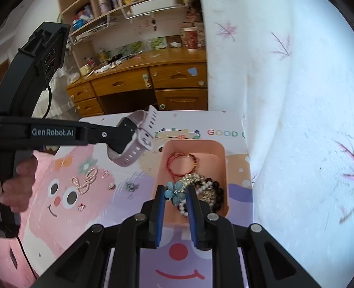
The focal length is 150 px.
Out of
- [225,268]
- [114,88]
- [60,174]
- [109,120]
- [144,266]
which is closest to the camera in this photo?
[225,268]

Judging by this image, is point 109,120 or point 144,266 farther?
point 109,120

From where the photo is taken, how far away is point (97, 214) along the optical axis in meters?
0.260

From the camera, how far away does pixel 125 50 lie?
112.0 centimetres

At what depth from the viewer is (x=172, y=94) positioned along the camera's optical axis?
2.810ft

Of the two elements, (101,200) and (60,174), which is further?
(60,174)

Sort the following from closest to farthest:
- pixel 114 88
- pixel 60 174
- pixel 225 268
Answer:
pixel 225 268
pixel 60 174
pixel 114 88

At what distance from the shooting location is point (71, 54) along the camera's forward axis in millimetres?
886

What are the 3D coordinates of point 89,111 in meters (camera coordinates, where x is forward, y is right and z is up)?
(1.085, -0.771, 0.303)

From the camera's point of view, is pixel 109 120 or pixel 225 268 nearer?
pixel 225 268

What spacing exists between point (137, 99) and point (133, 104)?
0.073 metres

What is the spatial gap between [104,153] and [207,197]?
0.306 meters

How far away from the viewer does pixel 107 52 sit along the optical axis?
1.137 meters

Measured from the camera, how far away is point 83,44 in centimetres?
94.0

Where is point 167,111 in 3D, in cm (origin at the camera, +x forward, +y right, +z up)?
(47.0, -3.1, 10.7)

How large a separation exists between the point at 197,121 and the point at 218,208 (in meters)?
0.256

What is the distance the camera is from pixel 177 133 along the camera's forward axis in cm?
39.1

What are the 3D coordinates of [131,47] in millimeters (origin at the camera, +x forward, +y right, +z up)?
(1093, -428, 929)

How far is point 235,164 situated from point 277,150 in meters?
0.177

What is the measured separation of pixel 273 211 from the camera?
0.430 feet

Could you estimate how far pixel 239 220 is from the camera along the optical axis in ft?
0.722

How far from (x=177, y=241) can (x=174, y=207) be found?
0.222 feet

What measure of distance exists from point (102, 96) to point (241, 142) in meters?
1.065
